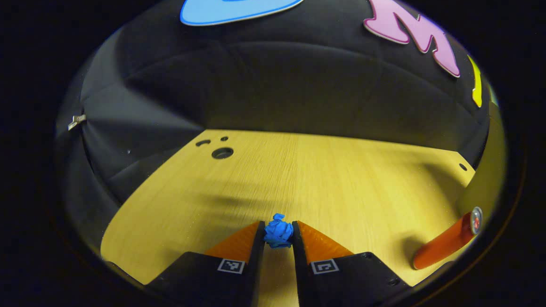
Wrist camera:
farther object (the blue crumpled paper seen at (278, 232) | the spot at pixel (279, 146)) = The spot at pixel (279, 146)
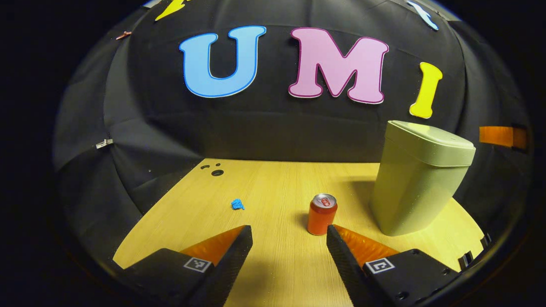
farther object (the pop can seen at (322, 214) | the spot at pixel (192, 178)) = The spot at pixel (192, 178)
